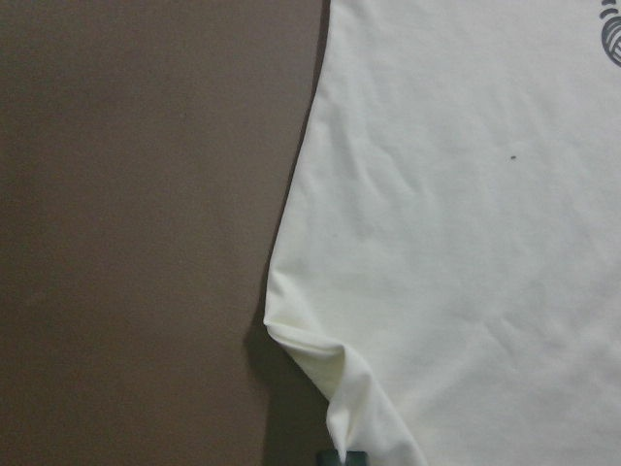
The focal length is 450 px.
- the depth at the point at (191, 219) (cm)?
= 18.0
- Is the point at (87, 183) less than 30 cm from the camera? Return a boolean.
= True
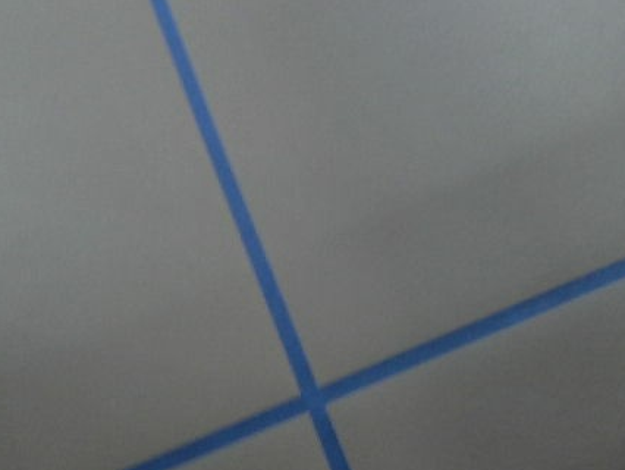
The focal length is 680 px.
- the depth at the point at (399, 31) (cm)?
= 42.4
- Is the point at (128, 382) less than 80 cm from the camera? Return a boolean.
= True
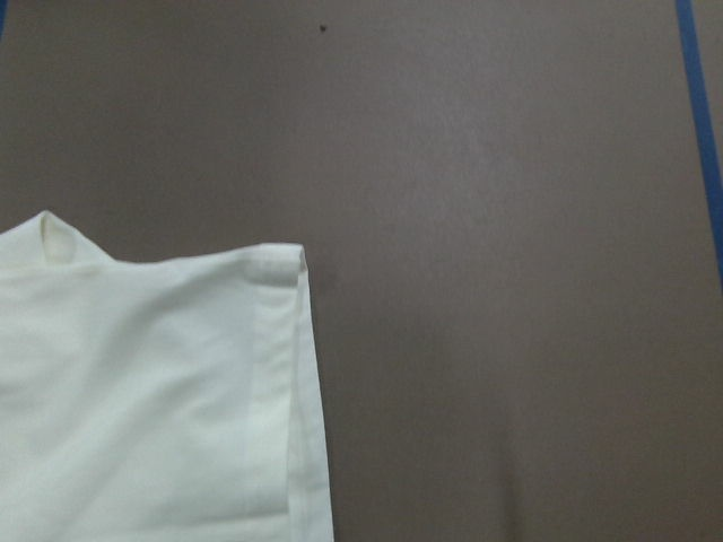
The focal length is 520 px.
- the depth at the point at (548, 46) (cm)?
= 30.3
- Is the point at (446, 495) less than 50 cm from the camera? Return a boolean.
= True
